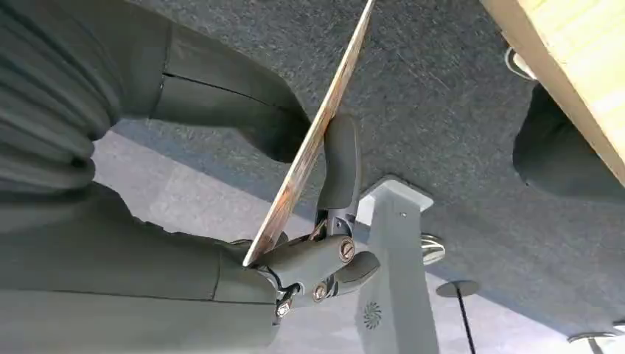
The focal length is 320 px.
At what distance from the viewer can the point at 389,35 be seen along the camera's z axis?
88.6 centimetres

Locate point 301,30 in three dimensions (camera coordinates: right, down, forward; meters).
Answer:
(-0.033, -0.411, 0.882)

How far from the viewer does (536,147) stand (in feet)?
1.70

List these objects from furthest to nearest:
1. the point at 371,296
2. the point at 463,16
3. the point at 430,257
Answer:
the point at 430,257 → the point at 371,296 → the point at 463,16

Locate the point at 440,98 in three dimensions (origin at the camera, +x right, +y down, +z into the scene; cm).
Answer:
(41.6, -26.2, 103.7)

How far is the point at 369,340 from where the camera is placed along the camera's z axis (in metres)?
1.09

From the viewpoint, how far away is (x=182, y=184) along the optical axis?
4.627 feet

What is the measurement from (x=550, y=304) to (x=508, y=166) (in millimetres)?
1778

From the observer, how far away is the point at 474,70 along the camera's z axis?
0.96m

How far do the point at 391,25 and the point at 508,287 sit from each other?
205.4 cm

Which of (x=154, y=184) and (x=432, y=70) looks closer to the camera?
(x=432, y=70)

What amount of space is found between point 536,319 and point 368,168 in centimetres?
241.1

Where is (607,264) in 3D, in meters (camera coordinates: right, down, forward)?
(1.714, 0.498, 1.839)

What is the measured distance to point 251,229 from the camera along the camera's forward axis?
1.68 meters

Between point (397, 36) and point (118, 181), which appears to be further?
point (118, 181)

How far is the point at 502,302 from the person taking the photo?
2364mm

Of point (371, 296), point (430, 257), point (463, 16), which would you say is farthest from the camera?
point (430, 257)

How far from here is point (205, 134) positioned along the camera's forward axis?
1180 mm

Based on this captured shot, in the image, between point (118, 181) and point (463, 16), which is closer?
point (463, 16)

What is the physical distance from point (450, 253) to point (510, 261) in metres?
0.38

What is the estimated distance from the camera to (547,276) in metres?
2.00

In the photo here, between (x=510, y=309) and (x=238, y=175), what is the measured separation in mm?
2395

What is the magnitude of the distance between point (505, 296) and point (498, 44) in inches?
79.52
